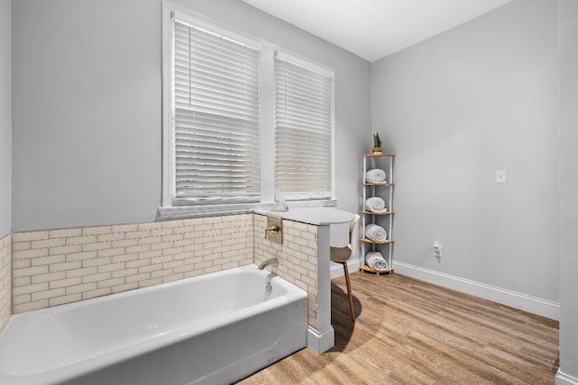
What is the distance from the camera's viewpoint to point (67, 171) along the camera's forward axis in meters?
1.73

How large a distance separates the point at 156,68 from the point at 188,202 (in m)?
1.03

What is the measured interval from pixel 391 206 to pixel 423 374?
2120mm

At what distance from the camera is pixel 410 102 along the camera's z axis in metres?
3.33

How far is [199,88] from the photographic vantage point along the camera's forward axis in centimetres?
224

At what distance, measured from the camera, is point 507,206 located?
2564 mm

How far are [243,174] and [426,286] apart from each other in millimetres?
2378

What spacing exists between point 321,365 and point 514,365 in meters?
1.22

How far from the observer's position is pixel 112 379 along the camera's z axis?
3.95 ft

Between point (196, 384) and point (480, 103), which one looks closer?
point (196, 384)

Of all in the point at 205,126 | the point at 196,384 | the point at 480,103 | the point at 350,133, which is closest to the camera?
the point at 196,384

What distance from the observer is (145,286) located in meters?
1.99

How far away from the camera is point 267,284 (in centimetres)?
218

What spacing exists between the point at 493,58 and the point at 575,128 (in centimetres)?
161

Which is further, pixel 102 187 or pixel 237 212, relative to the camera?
pixel 237 212

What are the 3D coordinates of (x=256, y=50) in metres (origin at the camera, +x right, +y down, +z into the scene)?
(-0.31, -1.34, 2.58)

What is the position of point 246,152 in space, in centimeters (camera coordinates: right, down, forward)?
(-39, -38, 256)

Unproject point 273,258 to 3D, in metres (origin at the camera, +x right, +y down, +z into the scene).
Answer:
(-0.13, 0.55, 2.28)

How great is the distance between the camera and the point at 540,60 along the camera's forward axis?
2367 mm

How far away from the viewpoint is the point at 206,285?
7.16ft

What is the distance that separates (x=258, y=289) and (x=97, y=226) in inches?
49.7

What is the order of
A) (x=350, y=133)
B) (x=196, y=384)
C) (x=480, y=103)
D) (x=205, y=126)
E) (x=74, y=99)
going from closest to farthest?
1. (x=196, y=384)
2. (x=74, y=99)
3. (x=205, y=126)
4. (x=480, y=103)
5. (x=350, y=133)

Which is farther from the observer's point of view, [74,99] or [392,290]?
[392,290]
